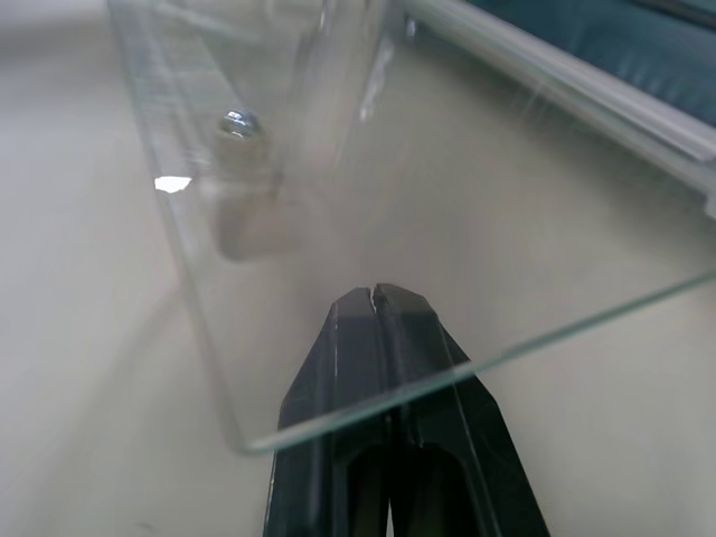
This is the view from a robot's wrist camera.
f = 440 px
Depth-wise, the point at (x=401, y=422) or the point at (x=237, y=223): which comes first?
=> The point at (x=401, y=422)
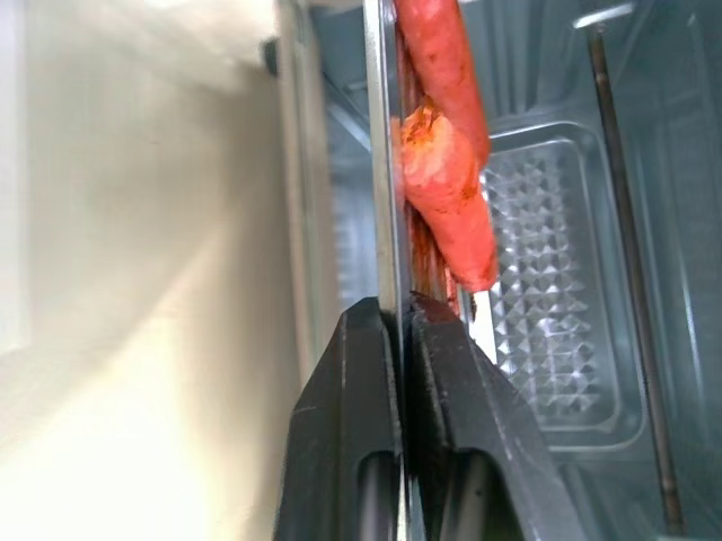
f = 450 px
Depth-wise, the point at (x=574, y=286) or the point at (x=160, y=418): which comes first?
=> The point at (x=160, y=418)
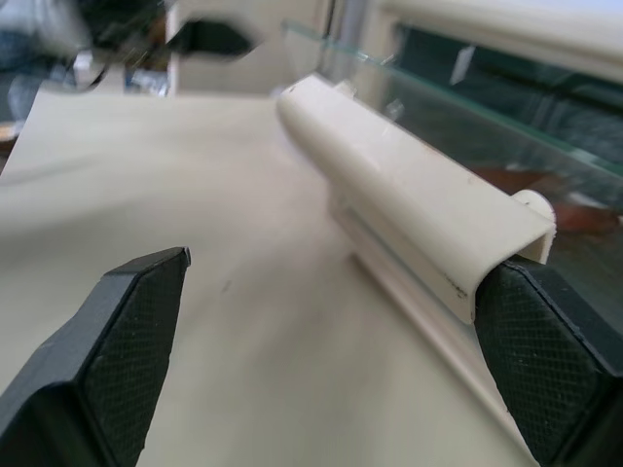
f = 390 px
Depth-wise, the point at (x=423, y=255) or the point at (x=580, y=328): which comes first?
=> The point at (x=580, y=328)
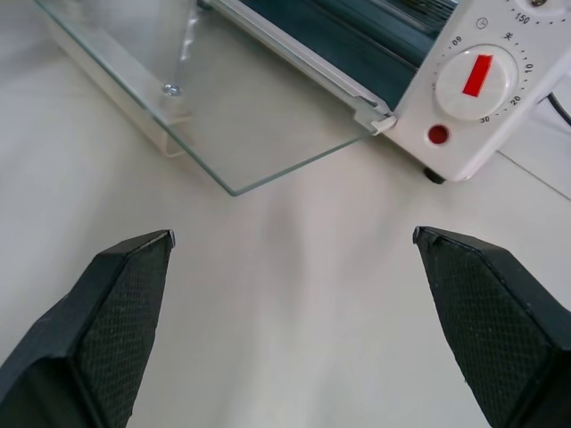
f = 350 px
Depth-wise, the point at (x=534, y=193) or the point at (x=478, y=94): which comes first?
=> The point at (x=478, y=94)
